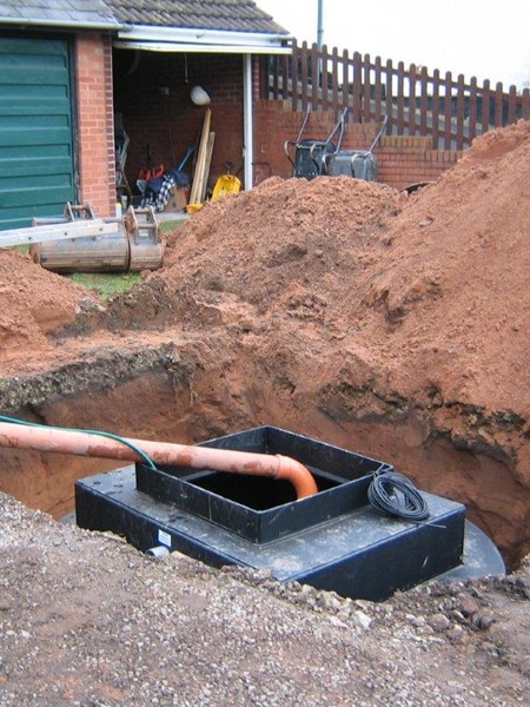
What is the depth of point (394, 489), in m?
4.82
